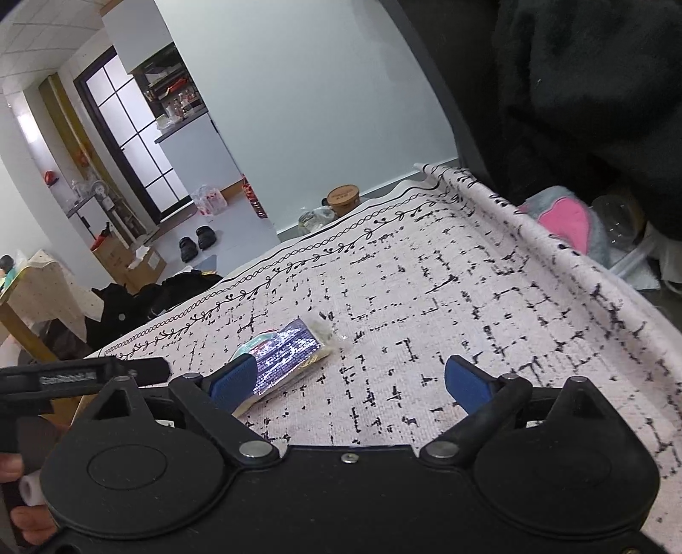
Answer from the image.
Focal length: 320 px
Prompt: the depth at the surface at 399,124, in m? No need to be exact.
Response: 1.22 metres.

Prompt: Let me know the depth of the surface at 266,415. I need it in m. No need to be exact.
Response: 0.25 metres.

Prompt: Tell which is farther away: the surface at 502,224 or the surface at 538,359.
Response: The surface at 502,224.

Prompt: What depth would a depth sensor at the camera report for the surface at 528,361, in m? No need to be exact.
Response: 0.19 metres.

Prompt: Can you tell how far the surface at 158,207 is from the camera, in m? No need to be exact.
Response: 2.79 metres.

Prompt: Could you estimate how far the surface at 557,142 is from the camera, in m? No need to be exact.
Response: 0.21 metres.

